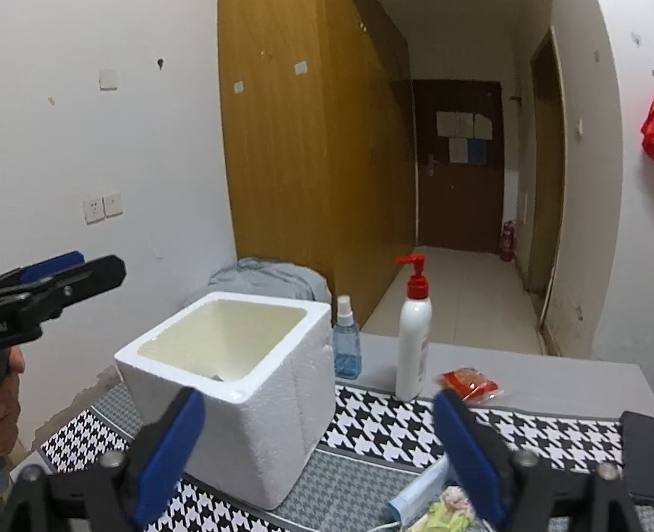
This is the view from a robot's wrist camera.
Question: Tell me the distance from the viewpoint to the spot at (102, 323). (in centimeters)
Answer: The spot at (102, 323) sits about 102.8 centimeters away.

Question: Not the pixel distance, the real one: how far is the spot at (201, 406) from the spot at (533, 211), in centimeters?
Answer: My estimate is 296.4 centimeters.

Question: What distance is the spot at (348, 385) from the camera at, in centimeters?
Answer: I'd estimate 45.8 centimeters.

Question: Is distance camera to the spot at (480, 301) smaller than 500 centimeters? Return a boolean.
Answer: True

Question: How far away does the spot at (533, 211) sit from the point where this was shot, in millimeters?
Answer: Around 2370 millimeters.

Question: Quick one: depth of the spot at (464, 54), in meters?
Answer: Approximately 2.928 meters.

